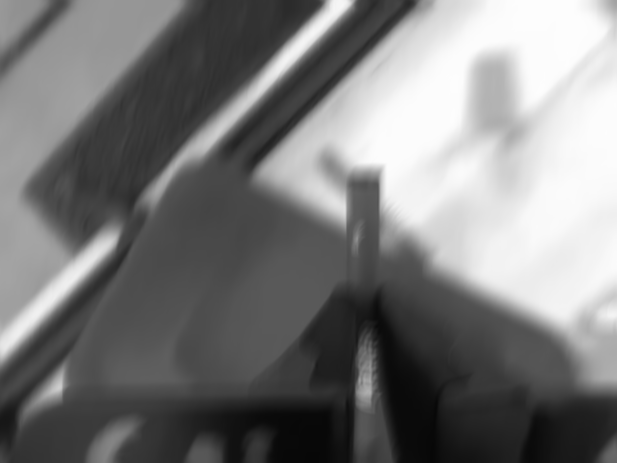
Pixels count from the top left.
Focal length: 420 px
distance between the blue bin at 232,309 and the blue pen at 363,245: 16.6 cm
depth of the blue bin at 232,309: 24.2 cm
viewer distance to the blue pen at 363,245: 9.1 cm
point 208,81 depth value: 26.7 cm
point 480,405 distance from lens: 4.6 cm
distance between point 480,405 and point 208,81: 26.2 cm
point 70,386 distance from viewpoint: 18.4 cm
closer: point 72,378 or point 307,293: Point 72,378
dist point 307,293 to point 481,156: 12.3 cm
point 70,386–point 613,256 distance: 26.6 cm
